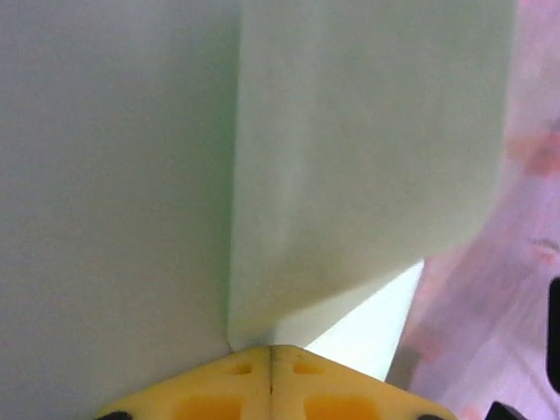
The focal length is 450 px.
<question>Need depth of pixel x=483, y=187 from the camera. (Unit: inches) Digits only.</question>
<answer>5.9</answer>
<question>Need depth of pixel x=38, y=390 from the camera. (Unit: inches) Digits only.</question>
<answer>2.4</answer>
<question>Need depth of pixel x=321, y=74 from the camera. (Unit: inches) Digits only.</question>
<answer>3.1</answer>
